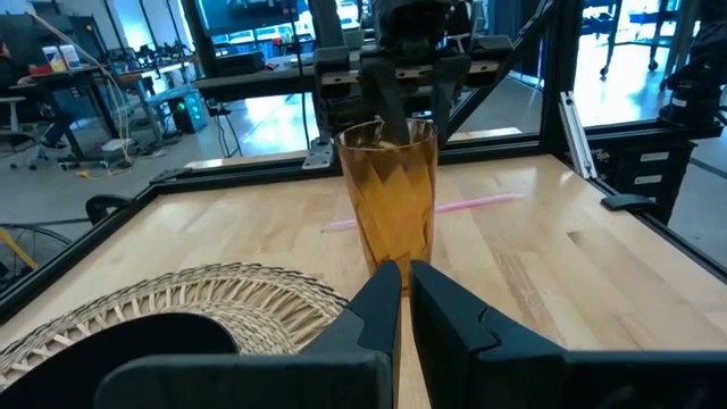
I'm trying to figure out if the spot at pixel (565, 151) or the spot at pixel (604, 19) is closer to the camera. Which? The spot at pixel (565, 151).
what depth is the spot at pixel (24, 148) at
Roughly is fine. 4.3 metres.
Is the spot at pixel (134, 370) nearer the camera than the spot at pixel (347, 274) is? Yes.
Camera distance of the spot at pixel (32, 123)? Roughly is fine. 3.9 metres.
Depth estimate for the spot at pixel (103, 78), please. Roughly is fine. 3.9 metres.
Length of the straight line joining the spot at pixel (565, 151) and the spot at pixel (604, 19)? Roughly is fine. 4.3 metres.
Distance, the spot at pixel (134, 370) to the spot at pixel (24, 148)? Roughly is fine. 5.9 metres.
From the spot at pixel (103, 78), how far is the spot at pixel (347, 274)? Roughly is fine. 4.8 metres.
